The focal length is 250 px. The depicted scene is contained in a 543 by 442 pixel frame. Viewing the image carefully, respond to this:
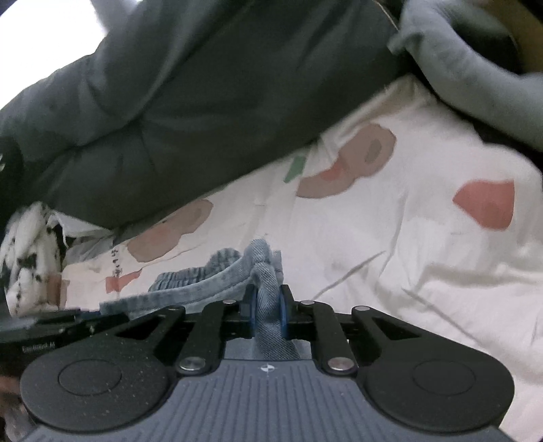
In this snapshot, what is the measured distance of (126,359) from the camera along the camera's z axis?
52 mm

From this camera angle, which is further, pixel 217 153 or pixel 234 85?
pixel 217 153

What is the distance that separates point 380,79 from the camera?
0.281 meters

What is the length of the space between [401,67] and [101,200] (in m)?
0.593

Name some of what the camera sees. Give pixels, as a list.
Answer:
- black-and-white spotted cloth (26,251)

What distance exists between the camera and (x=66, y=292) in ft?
1.305

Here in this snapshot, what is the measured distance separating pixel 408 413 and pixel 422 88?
39.8 centimetres

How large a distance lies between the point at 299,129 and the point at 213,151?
5.50 inches

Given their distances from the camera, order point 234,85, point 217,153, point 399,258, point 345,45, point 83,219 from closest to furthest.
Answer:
point 399,258 → point 345,45 → point 234,85 → point 217,153 → point 83,219

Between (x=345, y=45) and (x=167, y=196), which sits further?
(x=167, y=196)

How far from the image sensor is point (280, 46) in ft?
0.895

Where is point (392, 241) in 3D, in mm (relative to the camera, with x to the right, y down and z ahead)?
(121, 10, 233)

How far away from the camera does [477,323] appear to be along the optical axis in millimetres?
148

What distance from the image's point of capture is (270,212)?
0.322 metres

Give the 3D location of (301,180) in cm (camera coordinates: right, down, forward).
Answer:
(4.1, -7.1, 34.5)

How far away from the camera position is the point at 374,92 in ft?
0.973

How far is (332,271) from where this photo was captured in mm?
239
